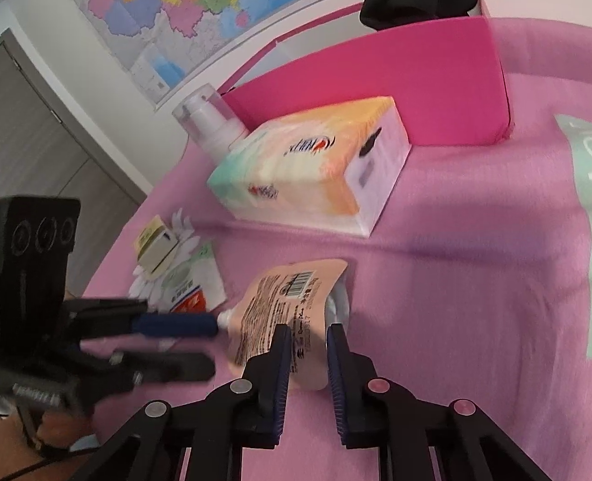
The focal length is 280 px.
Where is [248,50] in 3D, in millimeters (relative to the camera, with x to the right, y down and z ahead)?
(-90, -342, 417)

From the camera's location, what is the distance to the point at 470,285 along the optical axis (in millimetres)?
108

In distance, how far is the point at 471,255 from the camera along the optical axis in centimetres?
11.5

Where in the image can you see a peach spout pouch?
[289, 299]

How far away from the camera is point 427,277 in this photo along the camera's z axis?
12.3 centimetres

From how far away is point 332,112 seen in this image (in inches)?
6.63

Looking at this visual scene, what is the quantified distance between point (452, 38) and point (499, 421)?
0.180 meters

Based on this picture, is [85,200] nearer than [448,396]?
No

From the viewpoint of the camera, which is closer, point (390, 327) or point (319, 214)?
point (390, 327)

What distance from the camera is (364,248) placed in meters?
0.154

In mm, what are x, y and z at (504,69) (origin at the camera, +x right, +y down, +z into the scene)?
(202, -176, 182)

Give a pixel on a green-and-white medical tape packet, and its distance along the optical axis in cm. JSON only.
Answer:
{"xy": [192, 291], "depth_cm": 20.6}

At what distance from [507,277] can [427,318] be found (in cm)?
4.3

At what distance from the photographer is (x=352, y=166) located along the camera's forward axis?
0.441ft

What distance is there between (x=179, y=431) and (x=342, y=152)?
134 mm

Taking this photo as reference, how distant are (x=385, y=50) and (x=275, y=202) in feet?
0.389

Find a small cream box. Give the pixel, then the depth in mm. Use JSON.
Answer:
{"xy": [155, 245], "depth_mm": 282}

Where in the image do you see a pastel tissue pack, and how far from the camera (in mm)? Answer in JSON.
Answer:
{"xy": [308, 167], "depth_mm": 140}

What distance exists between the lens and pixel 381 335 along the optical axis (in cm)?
11.8

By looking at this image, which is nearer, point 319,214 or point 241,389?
point 241,389

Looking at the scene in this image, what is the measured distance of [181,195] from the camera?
394 millimetres
